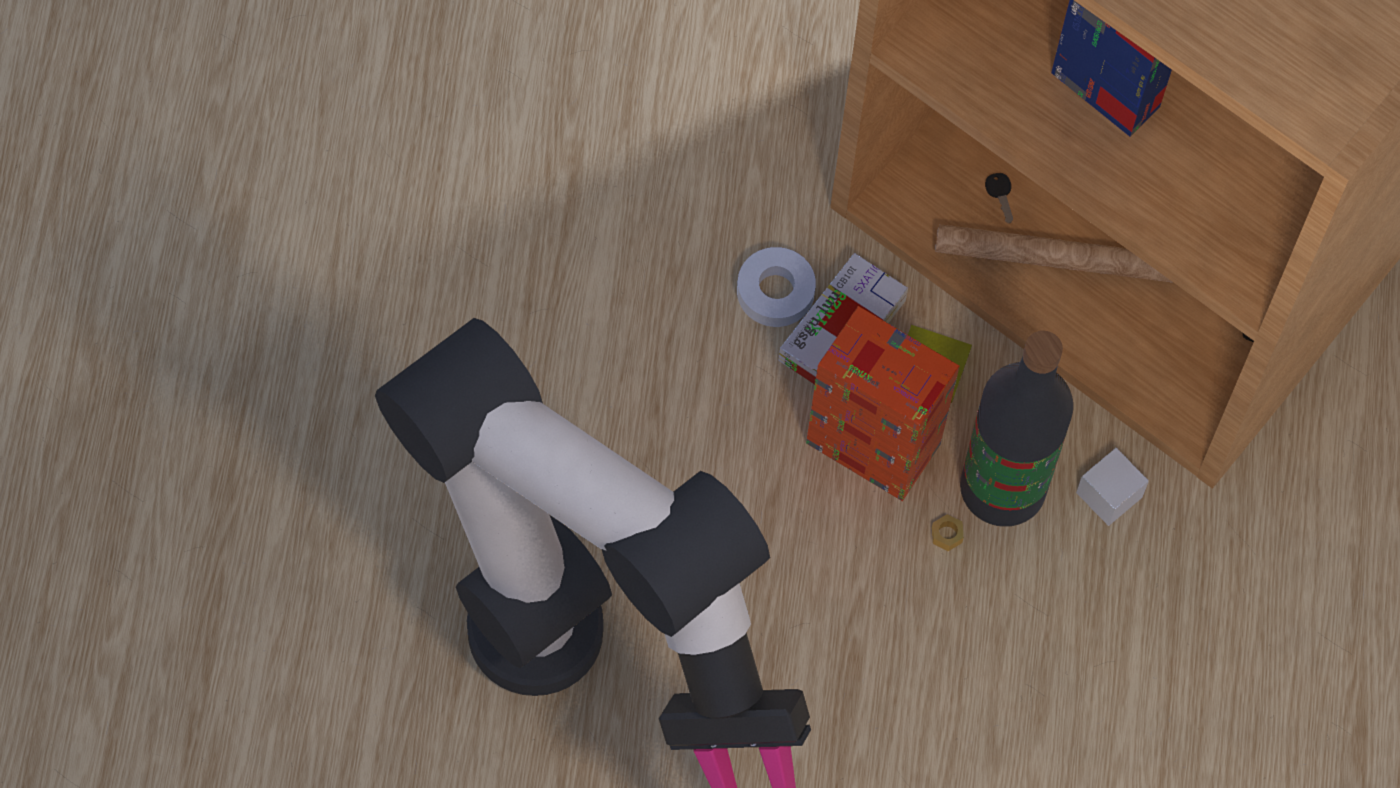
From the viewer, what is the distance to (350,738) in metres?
3.029

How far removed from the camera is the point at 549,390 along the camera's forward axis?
10.361ft

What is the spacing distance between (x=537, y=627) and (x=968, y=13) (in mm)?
616

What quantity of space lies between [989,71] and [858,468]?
388mm

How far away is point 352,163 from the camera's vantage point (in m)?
3.238

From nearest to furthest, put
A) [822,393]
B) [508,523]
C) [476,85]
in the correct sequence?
[508,523] < [822,393] < [476,85]

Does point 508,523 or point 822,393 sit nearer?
point 508,523

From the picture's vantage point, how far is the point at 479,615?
2965 millimetres

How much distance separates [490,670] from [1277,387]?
2.328 feet

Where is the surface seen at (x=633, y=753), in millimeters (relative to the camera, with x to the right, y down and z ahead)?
(-56, 303, 3031)

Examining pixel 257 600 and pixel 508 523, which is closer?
pixel 508 523

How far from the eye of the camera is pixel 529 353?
3171 millimetres

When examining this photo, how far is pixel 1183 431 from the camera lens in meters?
3.142

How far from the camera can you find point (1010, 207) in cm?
322.1

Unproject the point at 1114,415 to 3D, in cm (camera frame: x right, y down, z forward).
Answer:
(36.5, 1.9, 316.3)

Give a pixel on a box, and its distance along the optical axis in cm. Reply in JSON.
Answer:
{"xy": [1109, 70], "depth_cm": 286.3}

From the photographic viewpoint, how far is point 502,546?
2863 millimetres

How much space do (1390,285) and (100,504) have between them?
115.8cm
